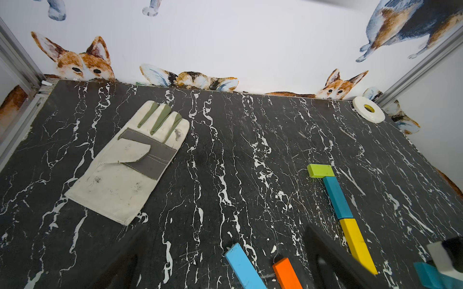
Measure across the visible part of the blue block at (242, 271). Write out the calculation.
Real span: about 2.9 cm
Edge pixels: (236, 275), (252, 265)
Apparent span = sqrt((252 - 236)^2 + (275 - 265)^2) = 19 px
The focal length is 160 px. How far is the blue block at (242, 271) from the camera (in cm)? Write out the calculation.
Depth = focal length * real span / apparent span = 160 * 2.9 / 19 = 24.4 cm
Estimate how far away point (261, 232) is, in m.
0.312
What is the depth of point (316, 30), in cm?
43.8
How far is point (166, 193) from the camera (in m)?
0.315
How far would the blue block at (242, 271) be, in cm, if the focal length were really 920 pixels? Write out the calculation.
Depth = focal length * real span / apparent span = 920 * 2.9 / 19 = 140.4 cm
